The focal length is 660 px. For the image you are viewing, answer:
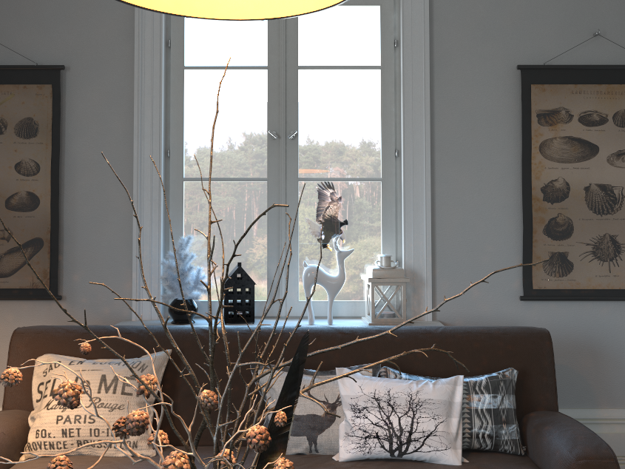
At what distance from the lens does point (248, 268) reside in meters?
3.23

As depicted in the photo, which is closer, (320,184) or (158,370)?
(158,370)

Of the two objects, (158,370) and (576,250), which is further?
(576,250)

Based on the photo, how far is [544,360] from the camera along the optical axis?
2569 millimetres

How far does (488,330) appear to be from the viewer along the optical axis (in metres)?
2.62

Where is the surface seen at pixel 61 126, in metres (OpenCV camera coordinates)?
(-1.22, -0.53, 3.19)

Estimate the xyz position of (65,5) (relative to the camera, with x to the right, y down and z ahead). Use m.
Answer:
(-1.20, -1.11, 3.19)

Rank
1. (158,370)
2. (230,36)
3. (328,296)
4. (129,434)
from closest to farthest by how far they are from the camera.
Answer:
(129,434)
(158,370)
(328,296)
(230,36)

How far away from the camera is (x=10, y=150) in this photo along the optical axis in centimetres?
315

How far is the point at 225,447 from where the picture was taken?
1.10 m

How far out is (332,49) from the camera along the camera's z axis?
3.21 m

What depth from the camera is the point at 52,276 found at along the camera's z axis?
10.4 ft

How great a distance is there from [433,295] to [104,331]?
1.53 metres

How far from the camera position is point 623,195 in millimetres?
3128

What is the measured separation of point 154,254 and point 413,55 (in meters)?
1.57

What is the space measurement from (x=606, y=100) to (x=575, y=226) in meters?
0.61

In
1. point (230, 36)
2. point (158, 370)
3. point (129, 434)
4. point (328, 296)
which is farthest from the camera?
point (230, 36)

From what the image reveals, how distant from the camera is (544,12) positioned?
3167 millimetres

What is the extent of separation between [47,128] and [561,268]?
2.55m

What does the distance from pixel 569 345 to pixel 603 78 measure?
128 centimetres

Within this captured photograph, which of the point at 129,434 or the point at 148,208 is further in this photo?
the point at 148,208

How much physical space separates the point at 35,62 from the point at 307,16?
133cm

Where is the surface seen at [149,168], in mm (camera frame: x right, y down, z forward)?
(-792, -320, 3168)
